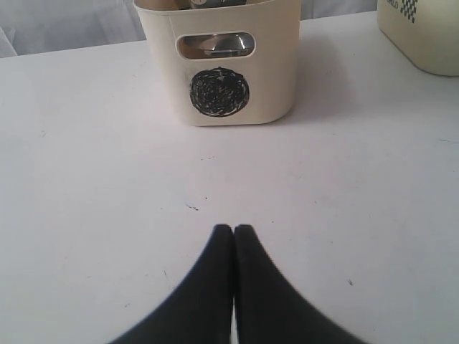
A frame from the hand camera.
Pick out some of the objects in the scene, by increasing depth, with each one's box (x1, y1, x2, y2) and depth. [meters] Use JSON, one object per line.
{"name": "beige container", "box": [135, 0, 301, 125], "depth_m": 0.383}
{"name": "beige container", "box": [378, 0, 459, 76], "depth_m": 0.446}

